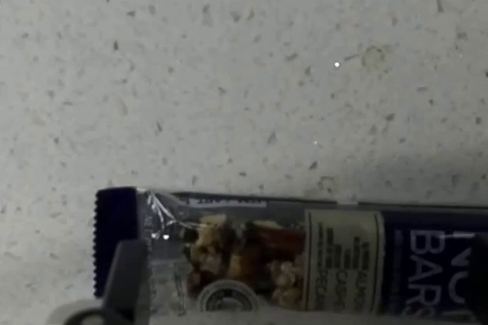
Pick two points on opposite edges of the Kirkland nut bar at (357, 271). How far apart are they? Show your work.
Physical size ≈ 3.4 cm
Edge pixels: (356, 313), (360, 204)
Size in pixels = sqrt((360 - 356)^2 + (313 - 204)^2) = 109 px
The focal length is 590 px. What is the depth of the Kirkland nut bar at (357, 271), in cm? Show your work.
Depth = focal length * physical size / size in pixels = 590 * 3.4 / 109 = 18.4 cm
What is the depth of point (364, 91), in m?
0.187
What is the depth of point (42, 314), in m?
0.215
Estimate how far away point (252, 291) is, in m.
0.187
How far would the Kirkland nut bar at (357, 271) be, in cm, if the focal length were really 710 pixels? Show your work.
Depth = focal length * physical size / size in pixels = 710 * 3.4 / 109 = 22.1 cm
